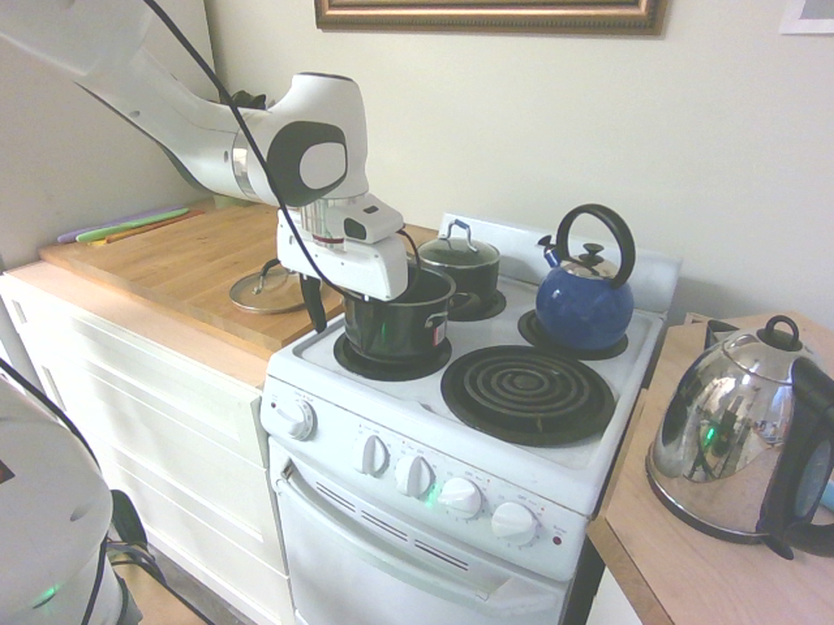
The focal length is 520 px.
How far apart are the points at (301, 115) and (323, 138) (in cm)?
3.3
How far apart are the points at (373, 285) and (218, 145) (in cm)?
23.2
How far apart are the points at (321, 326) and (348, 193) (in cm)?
22.9
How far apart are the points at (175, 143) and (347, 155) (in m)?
0.173
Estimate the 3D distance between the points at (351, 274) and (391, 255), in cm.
6.6
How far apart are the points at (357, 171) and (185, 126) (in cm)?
18.5
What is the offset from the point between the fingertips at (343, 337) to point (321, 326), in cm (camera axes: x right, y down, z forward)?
-3.5, -1.6, 1.5
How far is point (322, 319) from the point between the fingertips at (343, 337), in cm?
4.3
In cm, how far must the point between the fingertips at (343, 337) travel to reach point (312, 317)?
5.5
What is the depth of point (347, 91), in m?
0.556
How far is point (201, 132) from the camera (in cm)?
52.8
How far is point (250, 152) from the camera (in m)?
0.498
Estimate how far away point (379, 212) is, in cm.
62.3
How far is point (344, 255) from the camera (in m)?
0.649
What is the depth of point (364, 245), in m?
0.608
